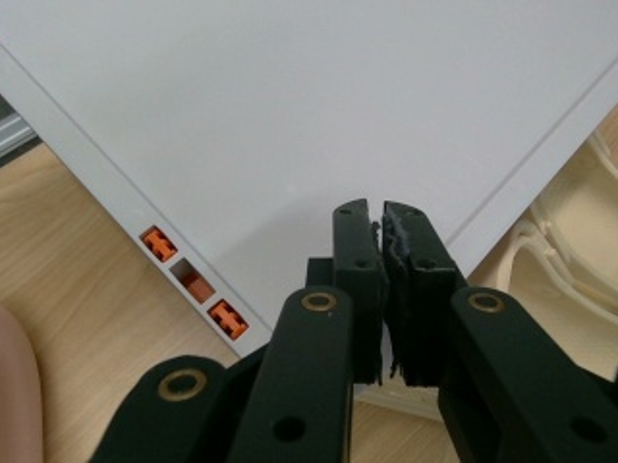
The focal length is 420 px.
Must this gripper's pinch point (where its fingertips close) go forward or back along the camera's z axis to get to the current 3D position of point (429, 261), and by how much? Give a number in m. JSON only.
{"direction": "back", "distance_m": 0.036}

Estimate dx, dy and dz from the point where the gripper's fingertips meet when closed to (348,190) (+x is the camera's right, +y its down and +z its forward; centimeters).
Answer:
(-0.5, -1.9, 0.7)

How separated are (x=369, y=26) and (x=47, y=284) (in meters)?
0.254

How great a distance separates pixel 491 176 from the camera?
0.400ft

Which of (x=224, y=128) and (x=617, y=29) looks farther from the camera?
(x=617, y=29)

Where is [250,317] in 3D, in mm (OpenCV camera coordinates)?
(-14, 21, 103)

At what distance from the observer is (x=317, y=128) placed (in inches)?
4.96

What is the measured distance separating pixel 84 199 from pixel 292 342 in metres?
0.286

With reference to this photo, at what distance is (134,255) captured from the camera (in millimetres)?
287

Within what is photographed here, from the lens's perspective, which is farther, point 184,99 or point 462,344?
point 184,99

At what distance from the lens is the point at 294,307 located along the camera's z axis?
0.071 meters

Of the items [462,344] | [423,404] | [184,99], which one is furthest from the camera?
[423,404]

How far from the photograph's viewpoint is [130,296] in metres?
0.276

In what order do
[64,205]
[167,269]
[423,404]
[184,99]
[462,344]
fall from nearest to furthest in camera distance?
1. [462,344]
2. [167,269]
3. [184,99]
4. [423,404]
5. [64,205]

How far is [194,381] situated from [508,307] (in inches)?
2.05

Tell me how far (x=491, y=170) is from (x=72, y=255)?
268 mm

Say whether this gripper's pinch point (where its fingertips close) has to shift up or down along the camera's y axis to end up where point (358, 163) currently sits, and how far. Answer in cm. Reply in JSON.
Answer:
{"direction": "up", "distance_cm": 2.8}

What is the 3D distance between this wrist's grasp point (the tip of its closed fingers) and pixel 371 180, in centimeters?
2.4

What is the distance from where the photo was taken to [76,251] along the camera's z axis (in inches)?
11.29

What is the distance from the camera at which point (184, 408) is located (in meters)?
0.056

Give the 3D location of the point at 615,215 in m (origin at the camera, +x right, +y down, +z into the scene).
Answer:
(0.240, -0.013, 0.312)

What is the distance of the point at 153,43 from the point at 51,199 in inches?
8.46

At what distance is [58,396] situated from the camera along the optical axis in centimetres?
25.1

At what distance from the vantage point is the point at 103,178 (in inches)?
4.53

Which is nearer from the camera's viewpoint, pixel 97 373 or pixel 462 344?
pixel 462 344

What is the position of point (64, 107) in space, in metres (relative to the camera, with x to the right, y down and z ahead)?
(-0.070, -0.036, 0.124)
